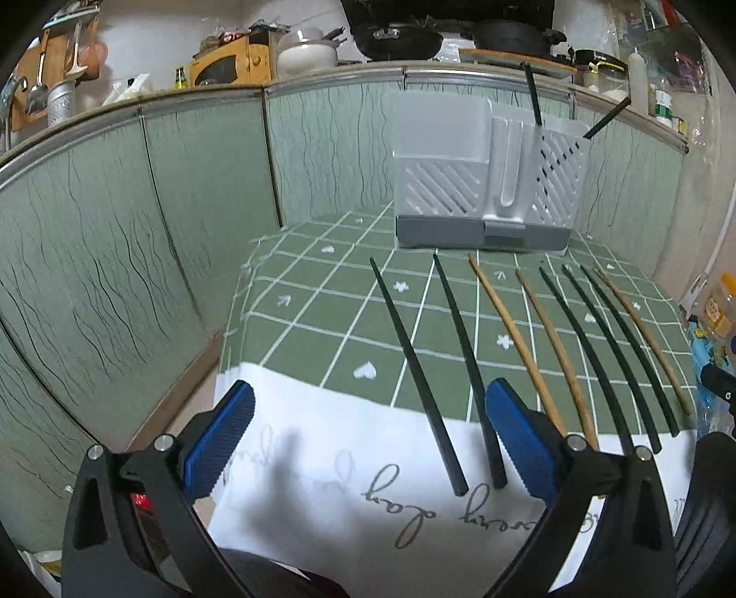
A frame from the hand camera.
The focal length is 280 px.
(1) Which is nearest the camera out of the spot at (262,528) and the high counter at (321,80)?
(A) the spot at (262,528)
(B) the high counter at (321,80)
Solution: (A) the spot at (262,528)
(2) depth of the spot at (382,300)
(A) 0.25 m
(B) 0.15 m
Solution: (A) 0.25 m
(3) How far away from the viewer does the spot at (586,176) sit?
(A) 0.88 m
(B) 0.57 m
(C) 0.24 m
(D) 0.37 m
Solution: (C) 0.24 m
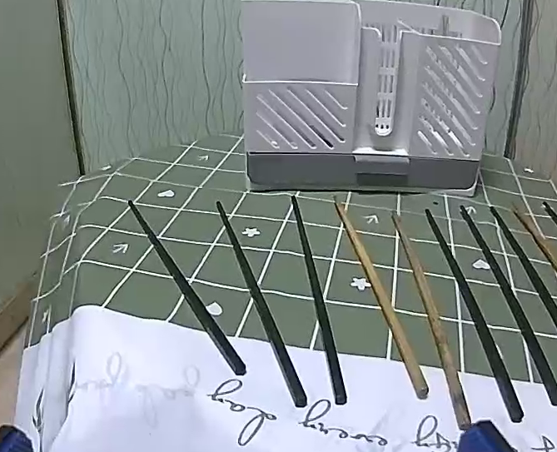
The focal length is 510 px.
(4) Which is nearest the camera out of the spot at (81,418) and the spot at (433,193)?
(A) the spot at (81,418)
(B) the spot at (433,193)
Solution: (A) the spot at (81,418)
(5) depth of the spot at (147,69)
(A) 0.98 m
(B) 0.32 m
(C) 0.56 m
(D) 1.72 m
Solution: (A) 0.98 m
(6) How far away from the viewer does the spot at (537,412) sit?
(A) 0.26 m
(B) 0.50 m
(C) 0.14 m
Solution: (A) 0.26 m
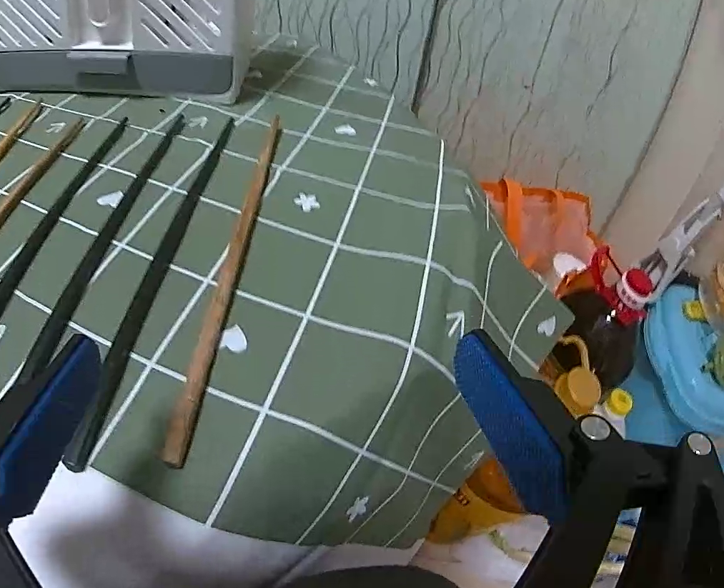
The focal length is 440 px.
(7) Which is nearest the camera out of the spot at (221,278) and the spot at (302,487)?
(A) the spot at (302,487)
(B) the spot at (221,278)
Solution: (A) the spot at (302,487)
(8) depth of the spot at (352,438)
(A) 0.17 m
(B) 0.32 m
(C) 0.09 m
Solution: (A) 0.17 m
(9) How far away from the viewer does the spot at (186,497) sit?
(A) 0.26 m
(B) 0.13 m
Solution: (B) 0.13 m
